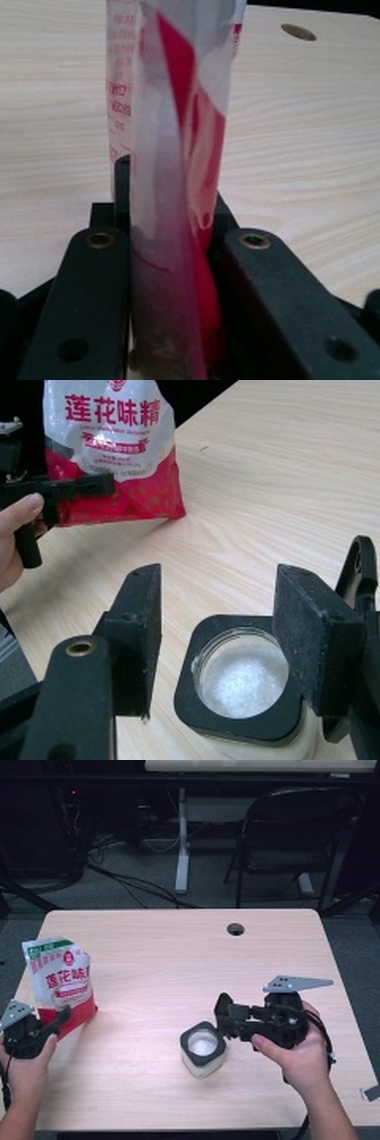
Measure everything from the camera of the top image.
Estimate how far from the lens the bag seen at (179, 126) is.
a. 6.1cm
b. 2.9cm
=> a. 6.1cm
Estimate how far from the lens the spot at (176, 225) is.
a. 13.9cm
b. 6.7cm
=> b. 6.7cm
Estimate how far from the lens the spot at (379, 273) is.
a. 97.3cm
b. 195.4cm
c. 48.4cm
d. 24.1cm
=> d. 24.1cm
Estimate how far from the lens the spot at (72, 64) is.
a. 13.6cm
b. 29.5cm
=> b. 29.5cm
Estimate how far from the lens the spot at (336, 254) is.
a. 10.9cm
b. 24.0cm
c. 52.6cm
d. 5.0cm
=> b. 24.0cm
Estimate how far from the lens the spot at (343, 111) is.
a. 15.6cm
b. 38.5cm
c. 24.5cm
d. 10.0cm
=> b. 38.5cm
